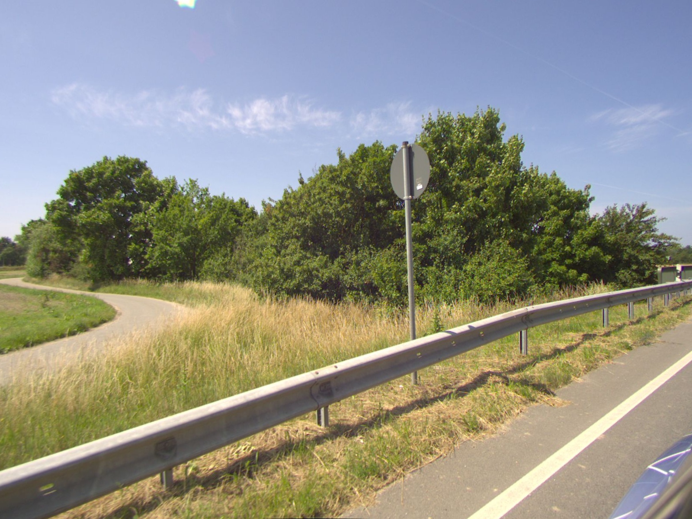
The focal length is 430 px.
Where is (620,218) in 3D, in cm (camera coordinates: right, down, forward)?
(1911, -275, 3139)

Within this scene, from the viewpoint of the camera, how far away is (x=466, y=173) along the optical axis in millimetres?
18480

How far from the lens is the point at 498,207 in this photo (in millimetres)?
17571

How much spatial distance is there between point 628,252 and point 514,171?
17075 millimetres

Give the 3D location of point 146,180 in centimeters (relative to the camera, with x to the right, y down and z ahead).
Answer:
(-1813, -692, 3783)

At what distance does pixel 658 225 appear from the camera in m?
30.0

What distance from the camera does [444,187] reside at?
59.7ft

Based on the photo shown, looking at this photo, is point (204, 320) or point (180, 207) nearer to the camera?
point (204, 320)

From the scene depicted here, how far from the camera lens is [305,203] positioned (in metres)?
18.5

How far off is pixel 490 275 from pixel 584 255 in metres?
14.8

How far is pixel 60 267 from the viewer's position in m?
45.1

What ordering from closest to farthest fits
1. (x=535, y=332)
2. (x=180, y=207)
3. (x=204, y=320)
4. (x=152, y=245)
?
(x=535, y=332)
(x=204, y=320)
(x=180, y=207)
(x=152, y=245)

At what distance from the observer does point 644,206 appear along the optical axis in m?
29.8

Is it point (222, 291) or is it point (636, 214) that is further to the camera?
point (636, 214)

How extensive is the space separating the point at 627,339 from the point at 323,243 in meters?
16.3

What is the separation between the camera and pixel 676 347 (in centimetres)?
757

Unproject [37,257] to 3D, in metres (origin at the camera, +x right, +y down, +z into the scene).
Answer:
(-35.65, -0.17, 47.28)

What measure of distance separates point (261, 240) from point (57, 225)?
69.2 feet

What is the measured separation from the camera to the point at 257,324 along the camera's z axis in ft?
32.5

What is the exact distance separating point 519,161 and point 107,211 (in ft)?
101

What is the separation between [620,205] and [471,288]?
22112 mm

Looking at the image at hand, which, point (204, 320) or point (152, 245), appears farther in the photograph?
point (152, 245)

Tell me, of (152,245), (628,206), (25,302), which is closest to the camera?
(25,302)
